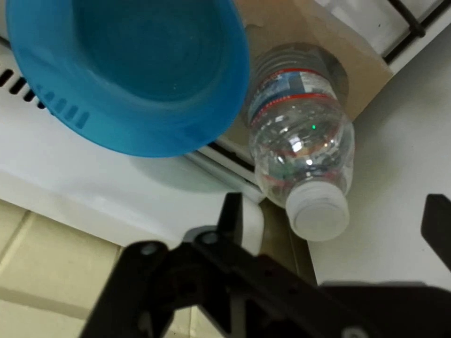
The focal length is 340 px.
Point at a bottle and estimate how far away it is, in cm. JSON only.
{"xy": [300, 127], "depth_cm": 19.4}
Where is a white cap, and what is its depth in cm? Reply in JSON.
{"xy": [315, 204], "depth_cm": 17.8}
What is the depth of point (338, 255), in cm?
41.9
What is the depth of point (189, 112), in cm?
23.5
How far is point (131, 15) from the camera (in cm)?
20.8
